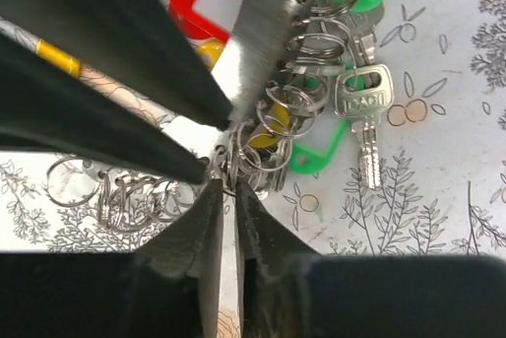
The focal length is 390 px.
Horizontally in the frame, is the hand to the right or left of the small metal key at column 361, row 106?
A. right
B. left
B.
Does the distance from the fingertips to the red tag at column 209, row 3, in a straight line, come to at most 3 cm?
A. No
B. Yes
A.
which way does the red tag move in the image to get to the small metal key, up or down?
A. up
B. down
B.
